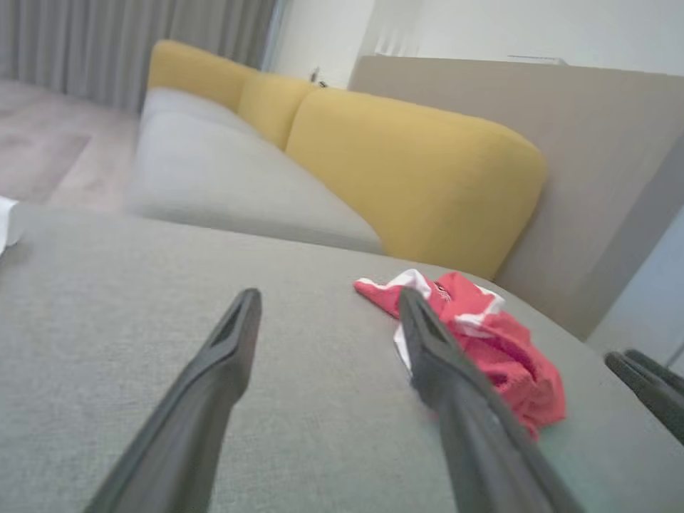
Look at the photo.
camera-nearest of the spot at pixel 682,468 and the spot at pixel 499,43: The spot at pixel 682,468.
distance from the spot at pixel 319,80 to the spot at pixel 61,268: 230 cm.
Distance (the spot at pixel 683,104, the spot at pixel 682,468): 72 cm.
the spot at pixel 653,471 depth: 33 cm.
